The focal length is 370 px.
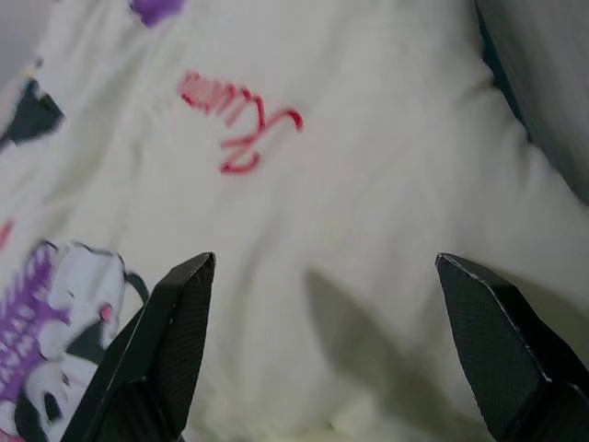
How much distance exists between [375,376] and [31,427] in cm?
21.0

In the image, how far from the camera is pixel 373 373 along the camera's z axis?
125 millimetres

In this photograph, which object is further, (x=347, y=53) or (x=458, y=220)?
(x=347, y=53)

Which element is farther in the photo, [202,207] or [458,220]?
[202,207]

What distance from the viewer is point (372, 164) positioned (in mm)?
141

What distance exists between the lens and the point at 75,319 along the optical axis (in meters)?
0.22

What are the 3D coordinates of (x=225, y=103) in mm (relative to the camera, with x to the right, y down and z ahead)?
(-39, -64, 210)

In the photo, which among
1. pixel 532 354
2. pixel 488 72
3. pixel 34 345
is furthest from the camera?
pixel 34 345

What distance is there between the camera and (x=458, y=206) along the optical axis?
0.12 metres

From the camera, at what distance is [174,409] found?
0.245 feet

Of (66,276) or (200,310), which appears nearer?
(200,310)

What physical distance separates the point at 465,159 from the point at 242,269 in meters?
0.10

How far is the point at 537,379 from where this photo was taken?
0.217ft

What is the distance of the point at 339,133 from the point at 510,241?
7.6 centimetres

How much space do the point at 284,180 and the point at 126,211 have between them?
12.2cm

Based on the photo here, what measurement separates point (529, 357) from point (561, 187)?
8.4 centimetres

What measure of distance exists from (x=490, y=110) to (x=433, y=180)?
40 millimetres

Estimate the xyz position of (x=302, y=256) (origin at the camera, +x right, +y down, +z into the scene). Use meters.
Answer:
(0.003, 0.015, 0.146)

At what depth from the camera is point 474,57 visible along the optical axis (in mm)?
152

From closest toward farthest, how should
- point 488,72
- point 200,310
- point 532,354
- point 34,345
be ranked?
point 532,354 < point 200,310 < point 488,72 < point 34,345

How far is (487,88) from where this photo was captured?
0.15 metres

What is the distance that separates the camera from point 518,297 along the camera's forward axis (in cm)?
8.2

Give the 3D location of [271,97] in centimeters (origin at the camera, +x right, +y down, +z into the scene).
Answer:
(-1.3, -6.1, 19.0)
